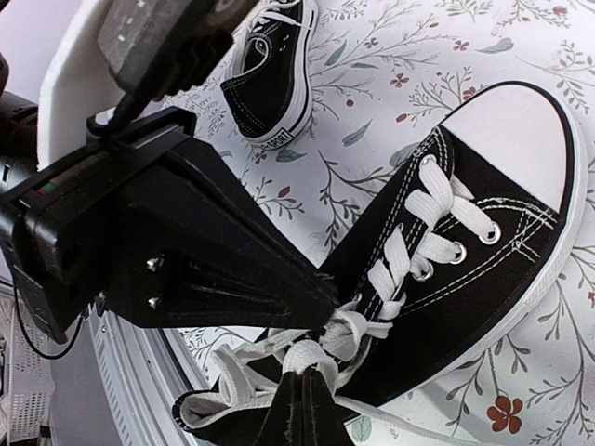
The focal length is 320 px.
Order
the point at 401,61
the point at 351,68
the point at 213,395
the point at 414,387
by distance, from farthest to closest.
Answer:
the point at 351,68
the point at 401,61
the point at 213,395
the point at 414,387

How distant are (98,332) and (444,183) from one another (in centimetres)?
46.2

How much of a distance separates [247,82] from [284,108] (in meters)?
0.035

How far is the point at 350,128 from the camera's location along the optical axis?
219mm

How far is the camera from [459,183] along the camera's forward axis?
120mm

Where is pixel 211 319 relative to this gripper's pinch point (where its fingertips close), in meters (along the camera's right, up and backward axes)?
(-0.034, 0.016, -0.018)

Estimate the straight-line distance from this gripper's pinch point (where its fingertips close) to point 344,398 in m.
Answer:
0.043

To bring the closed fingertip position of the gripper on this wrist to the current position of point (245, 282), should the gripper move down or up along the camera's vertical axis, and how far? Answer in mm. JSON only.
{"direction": "up", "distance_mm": 33}

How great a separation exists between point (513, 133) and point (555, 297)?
2.96 inches

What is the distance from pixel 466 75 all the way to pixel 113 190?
0.207 metres

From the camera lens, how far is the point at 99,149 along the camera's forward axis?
90 millimetres

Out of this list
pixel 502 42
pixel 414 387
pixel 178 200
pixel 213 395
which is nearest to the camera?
pixel 178 200

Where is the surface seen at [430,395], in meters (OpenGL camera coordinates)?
(0.063, -0.083, -0.126)

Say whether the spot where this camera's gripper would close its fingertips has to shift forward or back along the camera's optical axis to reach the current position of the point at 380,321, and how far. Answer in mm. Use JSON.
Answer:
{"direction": "forward", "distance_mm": 19}

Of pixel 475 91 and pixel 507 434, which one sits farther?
pixel 475 91

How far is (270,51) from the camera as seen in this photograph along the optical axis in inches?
9.37

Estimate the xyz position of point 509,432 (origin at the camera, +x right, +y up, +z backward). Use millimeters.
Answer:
(93, -93, -96)

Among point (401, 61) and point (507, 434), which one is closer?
point (507, 434)

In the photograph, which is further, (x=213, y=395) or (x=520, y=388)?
(x=213, y=395)

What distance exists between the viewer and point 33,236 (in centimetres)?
6.1

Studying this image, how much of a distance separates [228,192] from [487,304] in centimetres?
10.5

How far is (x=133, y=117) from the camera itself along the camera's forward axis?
0.091 metres

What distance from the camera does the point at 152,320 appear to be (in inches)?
4.27

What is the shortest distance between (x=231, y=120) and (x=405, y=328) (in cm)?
28.6

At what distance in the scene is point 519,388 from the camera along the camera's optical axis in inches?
4.03

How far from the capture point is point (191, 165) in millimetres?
99

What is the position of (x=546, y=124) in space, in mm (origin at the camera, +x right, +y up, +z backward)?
(103, 40, -100)
